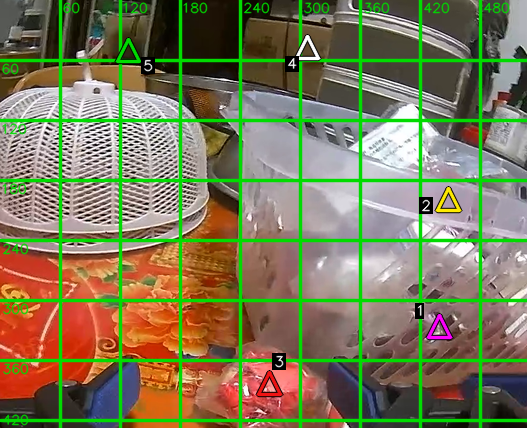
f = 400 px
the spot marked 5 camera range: 165.5 cm.
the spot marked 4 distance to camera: 117.3 cm.
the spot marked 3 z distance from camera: 16.0 cm.
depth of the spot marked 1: 19.3 cm.
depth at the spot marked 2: 13.6 cm.
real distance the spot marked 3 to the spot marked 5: 181.2 cm.
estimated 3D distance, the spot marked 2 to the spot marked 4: 115.9 cm.
